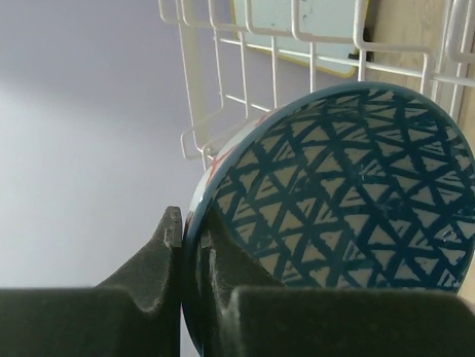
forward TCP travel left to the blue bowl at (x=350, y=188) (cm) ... 2.5
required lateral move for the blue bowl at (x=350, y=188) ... right
